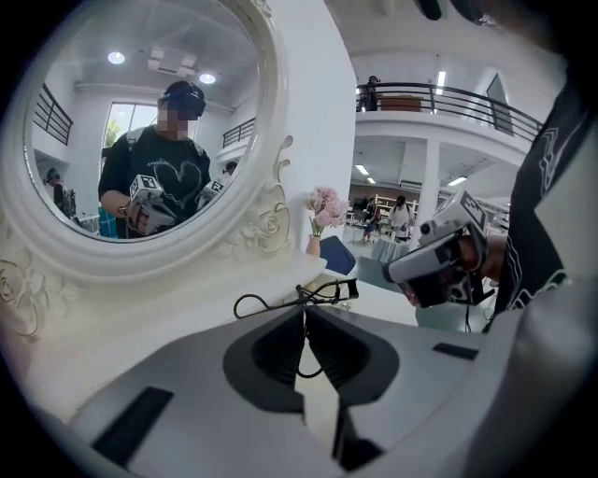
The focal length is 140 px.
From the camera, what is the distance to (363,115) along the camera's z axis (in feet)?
6.98

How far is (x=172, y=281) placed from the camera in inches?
7.28

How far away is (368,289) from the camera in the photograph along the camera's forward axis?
429 millimetres

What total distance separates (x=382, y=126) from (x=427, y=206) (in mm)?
1718

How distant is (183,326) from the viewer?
0.14 m

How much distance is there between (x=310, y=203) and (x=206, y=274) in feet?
1.07

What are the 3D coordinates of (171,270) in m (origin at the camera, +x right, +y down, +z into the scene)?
(-0.208, 0.051, 0.176)

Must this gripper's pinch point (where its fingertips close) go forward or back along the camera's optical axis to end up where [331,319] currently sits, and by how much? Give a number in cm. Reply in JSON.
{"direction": "back", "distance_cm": 2.8}

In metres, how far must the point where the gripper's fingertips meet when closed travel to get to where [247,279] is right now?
0.21

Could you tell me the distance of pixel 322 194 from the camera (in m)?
0.42

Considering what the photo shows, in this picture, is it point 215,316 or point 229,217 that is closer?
point 215,316

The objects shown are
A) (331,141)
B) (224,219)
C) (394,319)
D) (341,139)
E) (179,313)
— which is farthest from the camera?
(341,139)

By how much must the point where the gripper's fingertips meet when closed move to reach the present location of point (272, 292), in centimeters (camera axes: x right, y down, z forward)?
(-6.2, 4.7, 13.9)

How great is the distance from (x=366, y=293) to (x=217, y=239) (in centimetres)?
43.6

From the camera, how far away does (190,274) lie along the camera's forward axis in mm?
211

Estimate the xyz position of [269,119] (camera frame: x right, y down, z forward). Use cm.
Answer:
(-7.1, -26.4, 25.5)

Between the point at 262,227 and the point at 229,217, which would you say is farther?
the point at 262,227

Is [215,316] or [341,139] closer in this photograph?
[215,316]

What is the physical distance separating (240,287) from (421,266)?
288 mm

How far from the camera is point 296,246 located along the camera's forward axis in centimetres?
52.9

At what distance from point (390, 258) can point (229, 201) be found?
2.92 metres

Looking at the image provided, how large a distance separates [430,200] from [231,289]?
287.8 centimetres

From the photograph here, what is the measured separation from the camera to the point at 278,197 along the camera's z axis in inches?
13.91

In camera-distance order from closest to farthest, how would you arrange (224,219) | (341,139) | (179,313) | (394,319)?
1. (179,313)
2. (224,219)
3. (394,319)
4. (341,139)

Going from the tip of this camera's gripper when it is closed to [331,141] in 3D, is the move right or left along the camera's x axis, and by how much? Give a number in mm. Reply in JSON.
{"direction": "right", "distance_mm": 130}

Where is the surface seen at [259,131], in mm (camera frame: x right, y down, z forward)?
(-95, -243, 266)

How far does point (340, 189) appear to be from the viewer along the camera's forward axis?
2.633ft
